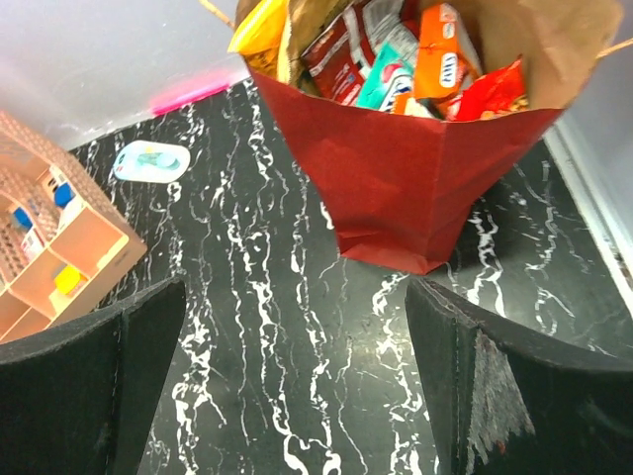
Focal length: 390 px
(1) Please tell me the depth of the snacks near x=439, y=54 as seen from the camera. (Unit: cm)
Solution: 39.5 cm
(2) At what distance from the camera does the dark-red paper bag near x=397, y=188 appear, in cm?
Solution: 32.7 cm
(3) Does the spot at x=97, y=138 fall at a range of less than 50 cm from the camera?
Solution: no
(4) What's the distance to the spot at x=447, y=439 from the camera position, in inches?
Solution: 4.3 in
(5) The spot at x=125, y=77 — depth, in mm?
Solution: 670 mm
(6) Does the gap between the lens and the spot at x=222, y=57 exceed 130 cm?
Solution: no
